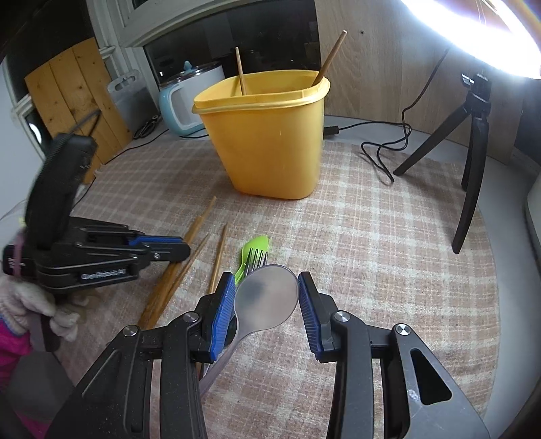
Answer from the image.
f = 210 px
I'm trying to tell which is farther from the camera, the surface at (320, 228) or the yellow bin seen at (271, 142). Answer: the surface at (320, 228)
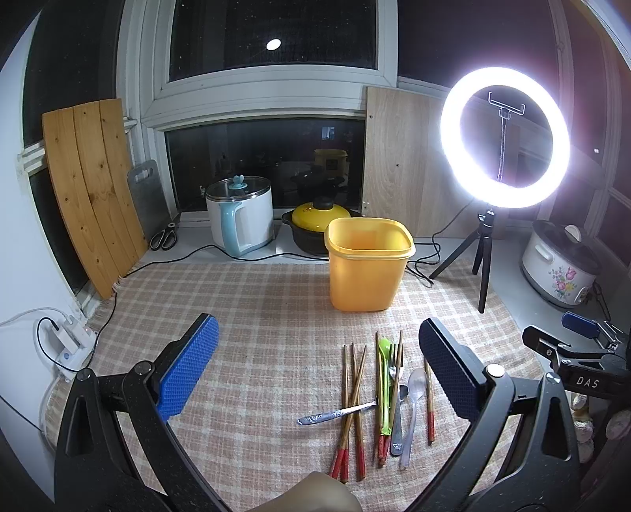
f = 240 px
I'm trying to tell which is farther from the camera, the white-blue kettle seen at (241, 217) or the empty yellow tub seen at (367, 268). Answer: the white-blue kettle
